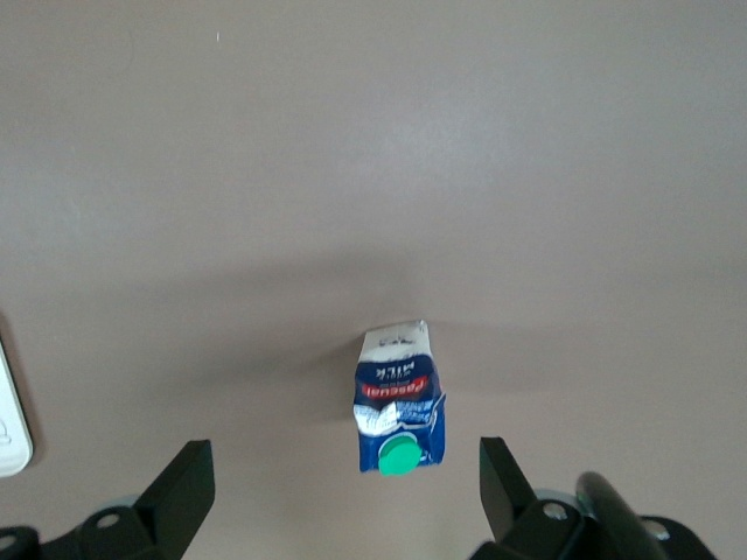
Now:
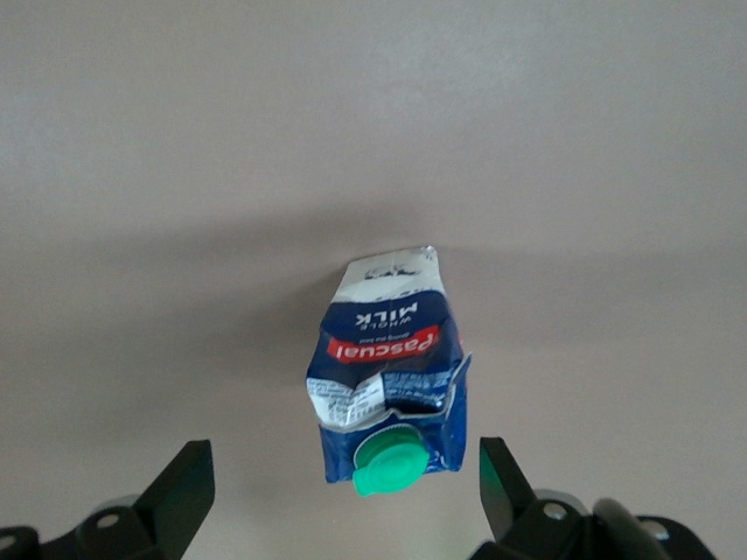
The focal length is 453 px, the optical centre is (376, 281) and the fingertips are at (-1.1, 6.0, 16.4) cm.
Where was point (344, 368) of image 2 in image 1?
[373, 400]
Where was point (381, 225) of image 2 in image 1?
[388, 306]
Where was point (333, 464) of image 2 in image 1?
[365, 457]
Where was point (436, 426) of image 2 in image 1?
[425, 434]
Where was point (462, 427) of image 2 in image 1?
[442, 438]
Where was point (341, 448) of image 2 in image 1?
[371, 446]
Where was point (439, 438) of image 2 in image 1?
[427, 442]
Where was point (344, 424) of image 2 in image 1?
[375, 431]
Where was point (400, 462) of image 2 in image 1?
[405, 454]
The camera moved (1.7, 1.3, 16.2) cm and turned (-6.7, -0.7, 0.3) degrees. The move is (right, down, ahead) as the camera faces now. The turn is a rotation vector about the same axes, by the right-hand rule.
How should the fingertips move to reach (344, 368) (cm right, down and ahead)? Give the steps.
In image 1: (373, 400)
Lens distortion: small
Without the rotation = (373, 400) rotated by (6.7, 0.7, -0.3) degrees = (379, 345)
Shift in x = 379 - 344 = 35 px
Pixels from centre = 379 - 376 = 3 px
Depth = (focal length * move right - pixels from centre * move ahead) / shift = (453 * 1.7 - 3 * 16.2) / 35 = (770.1 - 48.6) / 35 = 721.5 / 35 = 20.6 cm
Right of the camera = (x - centre x) * depth / focal length = (344 - 376) * 20.6 / 453 = -1.5 cm
Down from the camera = (y - centre y) * depth / focal length = (368 - 281) * 20.6 / 453 = 4.0 cm
From the fingertips = (right, down, depth) - fingertips = (-1.5, 4.0, 20.6) - (-1.1, 6.0, 16.4) = (-0.4, -2.0, 4.2) cm
If I closed now, would that point be between the fingertips? no
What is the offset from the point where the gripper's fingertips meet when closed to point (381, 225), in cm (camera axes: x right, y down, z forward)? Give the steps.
In image 1: (388, 306)
Lens distortion: small
Without the rotation = (388, 306) rotated by (6.7, 0.7, -0.3) degrees = (394, 253)
Shift in y = 253 - 225 = 28 px
Pixels from centre = 253 - 281 = -28 px
Depth = (focal length * move down - pixels from centre * move ahead) / shift = (453 * 1.3 - (-28) * 16.2) / 28 = (588.9 - (-453.6)) / 28 = 1042.5 / 28 = 37.2 cm
Right of the camera = (x - centre x) * depth / focal length = (381 - 376) * 37.2 / 453 = 0.4 cm
Down from the camera = (y - centre y) * depth / focal length = (225 - 281) * 37.2 / 453 = -4.6 cm
From the fingertips = (right, down, depth) - fingertips = (0.4, -4.6, 37.2) - (-1.1, 6.0, 16.4) = (1.5, -10.6, 20.8) cm
If I closed now, would that point be between the fingertips? no
